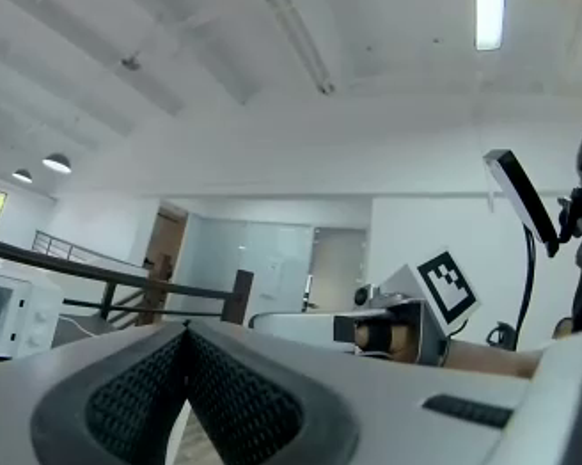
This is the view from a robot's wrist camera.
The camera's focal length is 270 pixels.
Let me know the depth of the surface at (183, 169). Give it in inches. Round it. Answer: approx. 146 inches
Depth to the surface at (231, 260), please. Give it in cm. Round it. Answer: approx. 539 centimetres
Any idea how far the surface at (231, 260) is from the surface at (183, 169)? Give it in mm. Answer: approx. 2295 millimetres
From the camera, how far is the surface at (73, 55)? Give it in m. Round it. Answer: approx. 2.58 metres
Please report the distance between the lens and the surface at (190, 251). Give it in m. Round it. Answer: approx. 5.62 metres
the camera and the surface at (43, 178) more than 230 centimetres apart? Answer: yes
